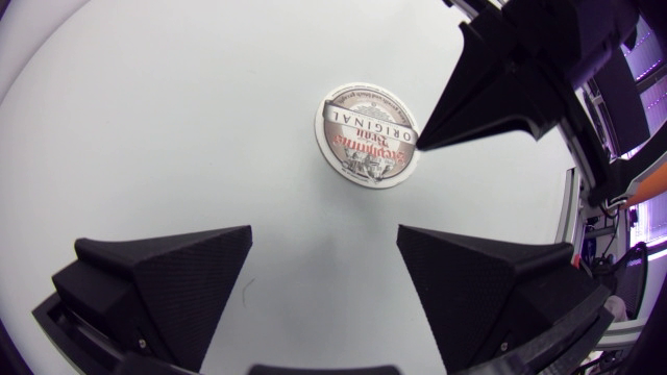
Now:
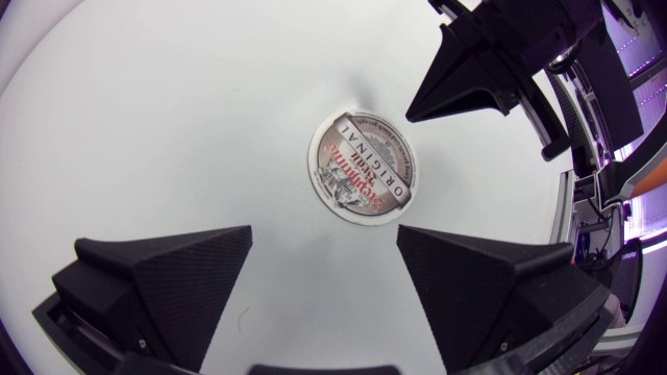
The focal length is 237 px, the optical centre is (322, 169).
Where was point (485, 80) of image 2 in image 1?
moved
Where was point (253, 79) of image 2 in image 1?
[267, 63]
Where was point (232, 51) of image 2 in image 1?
[248, 38]
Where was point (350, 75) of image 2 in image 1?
[359, 62]
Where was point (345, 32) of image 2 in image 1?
[354, 24]
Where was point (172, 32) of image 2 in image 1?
[190, 21]
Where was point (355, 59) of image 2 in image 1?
[364, 49]
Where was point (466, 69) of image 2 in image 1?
moved
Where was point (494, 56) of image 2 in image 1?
moved
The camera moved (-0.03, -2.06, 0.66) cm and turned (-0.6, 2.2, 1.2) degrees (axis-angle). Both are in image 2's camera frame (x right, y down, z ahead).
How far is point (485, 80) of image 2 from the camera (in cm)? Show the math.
In image 1: it moved, so can't triangulate
Estimated depth ≈ 11.1 cm
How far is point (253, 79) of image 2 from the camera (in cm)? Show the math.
In image 1: (267, 63)
Lens distortion: too large to triangulate
Estimated depth ≈ 19.0 cm
